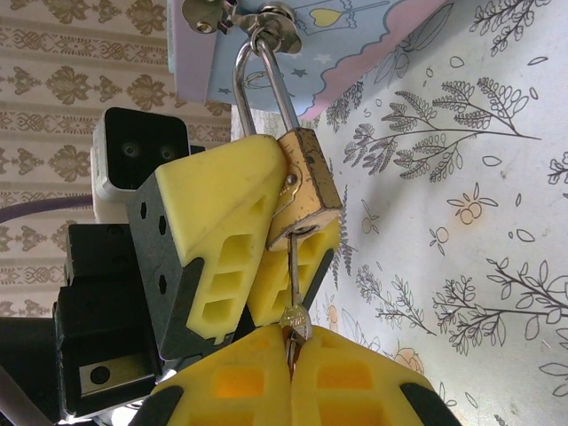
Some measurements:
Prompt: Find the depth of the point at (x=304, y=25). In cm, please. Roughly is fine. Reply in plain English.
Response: It's roughly 12 cm from the lens.

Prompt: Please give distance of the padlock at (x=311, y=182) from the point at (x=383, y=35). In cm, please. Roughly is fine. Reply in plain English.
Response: Best guess: 7 cm.

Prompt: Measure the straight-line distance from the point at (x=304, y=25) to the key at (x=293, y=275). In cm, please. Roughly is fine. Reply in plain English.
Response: I'd say 8 cm.

